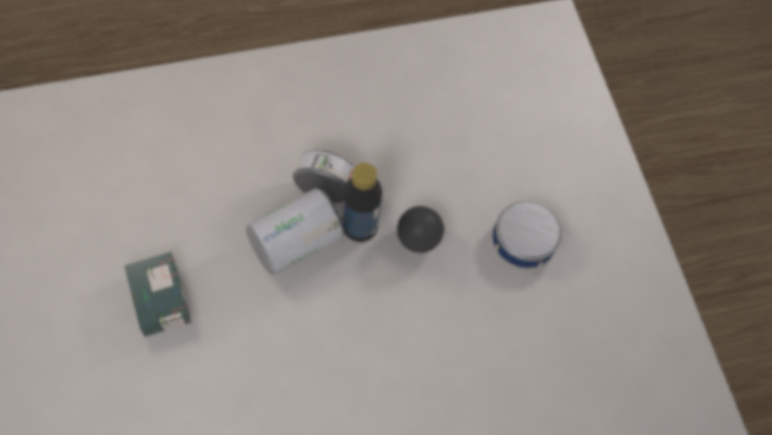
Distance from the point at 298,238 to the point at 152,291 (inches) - 8 inches
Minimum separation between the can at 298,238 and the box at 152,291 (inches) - 4 inches
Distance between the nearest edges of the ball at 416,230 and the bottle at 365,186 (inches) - 1 inch
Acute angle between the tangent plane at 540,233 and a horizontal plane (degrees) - 0 deg
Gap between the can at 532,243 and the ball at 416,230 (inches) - 3 inches
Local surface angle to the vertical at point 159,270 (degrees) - 90 deg
